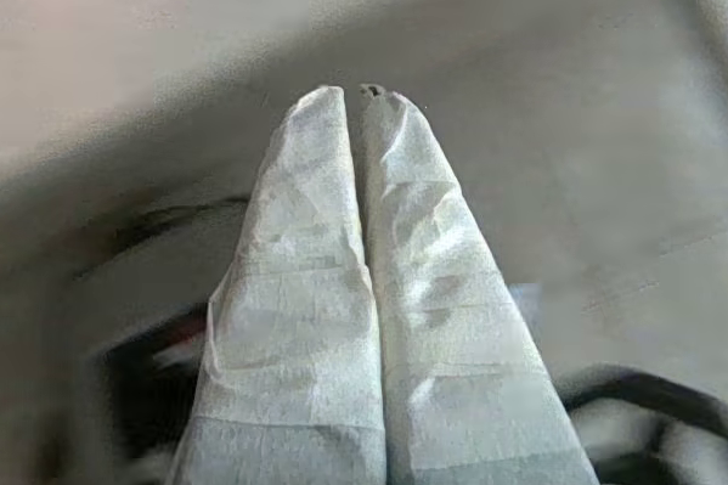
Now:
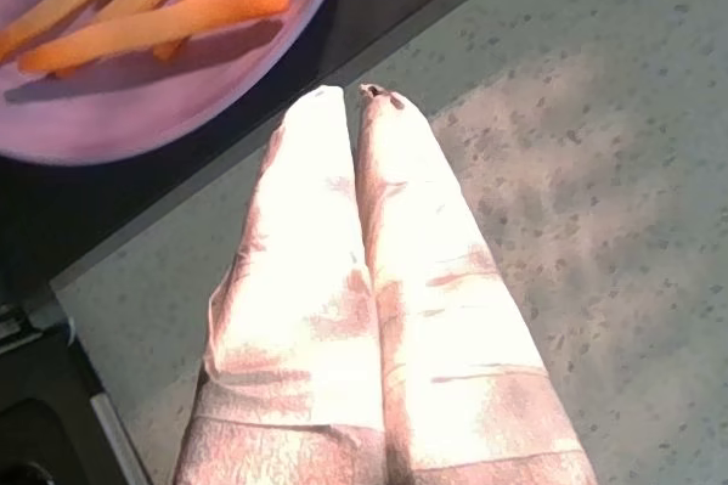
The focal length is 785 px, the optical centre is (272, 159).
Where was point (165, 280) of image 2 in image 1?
out of view
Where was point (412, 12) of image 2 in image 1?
out of view
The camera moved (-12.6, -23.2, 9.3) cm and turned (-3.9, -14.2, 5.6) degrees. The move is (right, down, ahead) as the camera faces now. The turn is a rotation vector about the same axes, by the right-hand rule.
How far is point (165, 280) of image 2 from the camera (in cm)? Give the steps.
In image 1: out of view, so can't triangulate
Depth by eye ~ 32.3 cm
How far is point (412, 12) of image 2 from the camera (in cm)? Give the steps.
In image 1: out of view, so can't triangulate
Depth by eye ~ 23.0 cm
